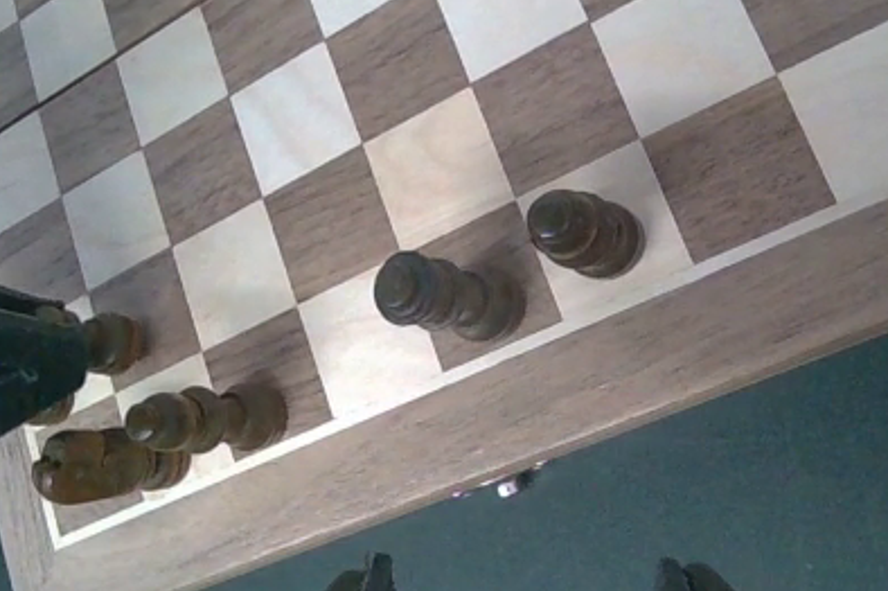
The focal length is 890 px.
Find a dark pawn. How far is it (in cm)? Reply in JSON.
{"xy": [584, 233], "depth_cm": 15.5}
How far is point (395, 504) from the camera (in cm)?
20.4
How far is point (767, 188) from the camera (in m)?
0.180
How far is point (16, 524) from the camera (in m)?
0.245
